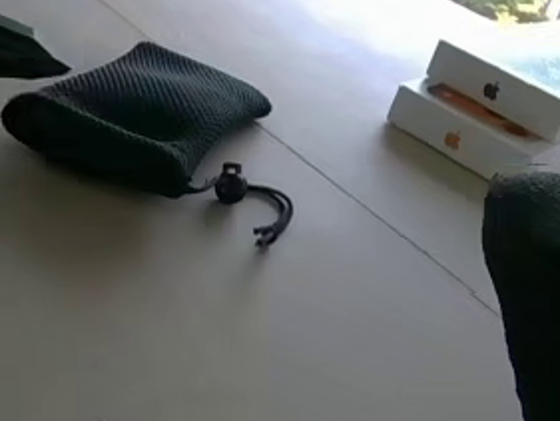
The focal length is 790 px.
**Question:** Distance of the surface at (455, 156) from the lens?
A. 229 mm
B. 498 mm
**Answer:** B

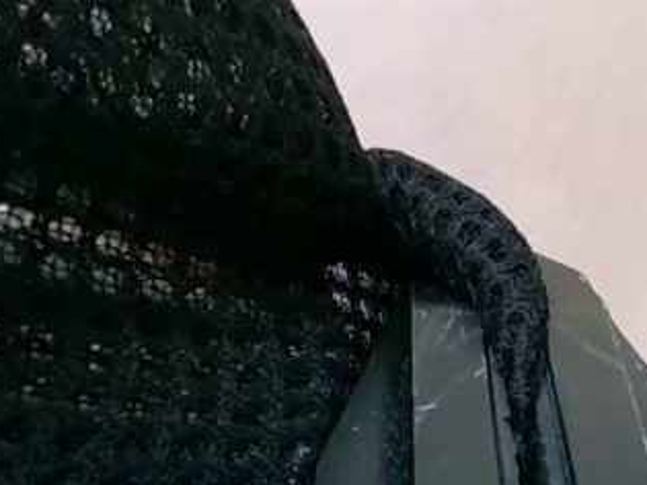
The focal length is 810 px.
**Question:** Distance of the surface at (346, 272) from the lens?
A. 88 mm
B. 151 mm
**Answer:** A

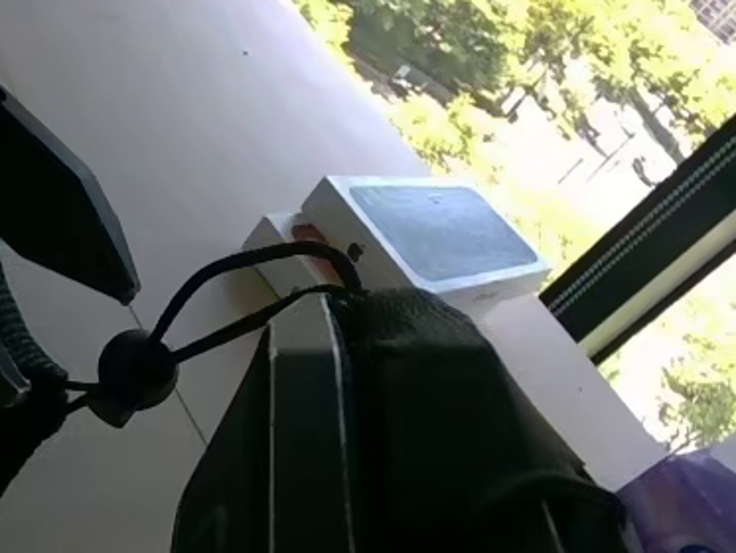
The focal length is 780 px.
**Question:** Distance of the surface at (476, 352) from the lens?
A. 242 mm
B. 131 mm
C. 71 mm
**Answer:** C

